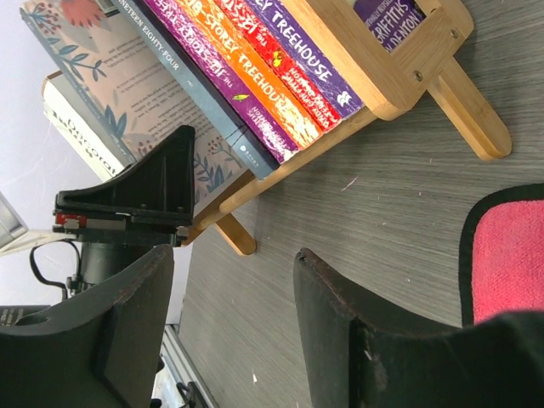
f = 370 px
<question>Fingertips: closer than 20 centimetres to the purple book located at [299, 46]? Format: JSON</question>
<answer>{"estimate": true}</answer>
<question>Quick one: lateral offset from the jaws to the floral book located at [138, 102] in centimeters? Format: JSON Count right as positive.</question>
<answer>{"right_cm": -8.0}</answer>
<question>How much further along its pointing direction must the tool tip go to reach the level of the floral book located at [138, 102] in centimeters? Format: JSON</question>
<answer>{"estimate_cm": 18.6}</answer>
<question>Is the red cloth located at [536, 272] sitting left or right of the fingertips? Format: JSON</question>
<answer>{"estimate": "right"}</answer>
